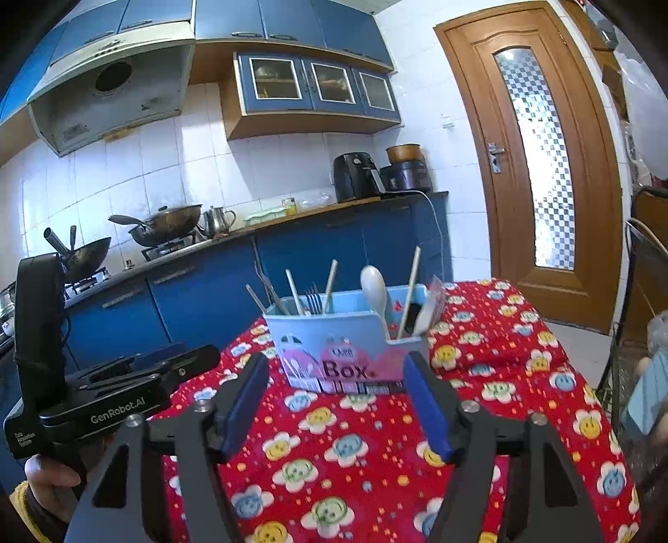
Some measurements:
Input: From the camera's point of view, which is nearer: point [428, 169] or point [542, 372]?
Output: Pretty sure it's point [542, 372].
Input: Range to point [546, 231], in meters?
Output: It's about 1.016 metres away.
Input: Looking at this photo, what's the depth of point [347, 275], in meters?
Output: Estimated at 1.075 metres.
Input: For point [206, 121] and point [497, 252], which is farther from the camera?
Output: Looks like point [497, 252].
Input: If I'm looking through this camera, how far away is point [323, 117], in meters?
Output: Around 1.168 metres.
